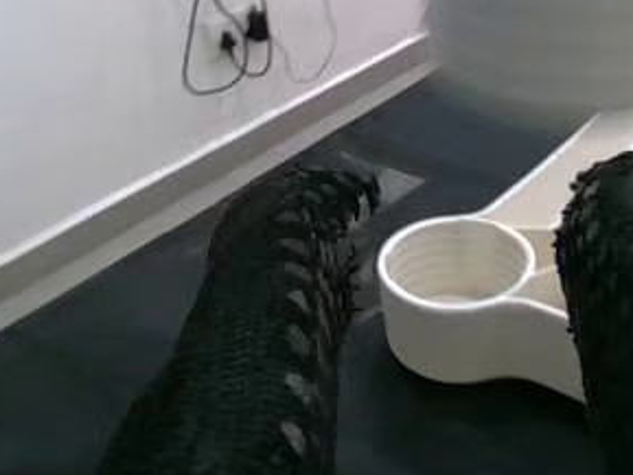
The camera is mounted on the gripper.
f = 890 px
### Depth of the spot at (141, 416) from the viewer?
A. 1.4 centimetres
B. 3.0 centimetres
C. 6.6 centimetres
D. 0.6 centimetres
C. 6.6 centimetres

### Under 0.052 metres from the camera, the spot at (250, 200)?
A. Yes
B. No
B. No

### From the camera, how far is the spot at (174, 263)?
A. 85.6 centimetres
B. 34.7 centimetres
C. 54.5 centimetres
B. 34.7 centimetres

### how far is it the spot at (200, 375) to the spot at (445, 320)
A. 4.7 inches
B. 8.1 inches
B. 8.1 inches

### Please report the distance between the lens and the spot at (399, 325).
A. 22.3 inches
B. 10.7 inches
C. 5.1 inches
B. 10.7 inches

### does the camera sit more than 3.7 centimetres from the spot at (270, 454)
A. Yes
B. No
A. Yes

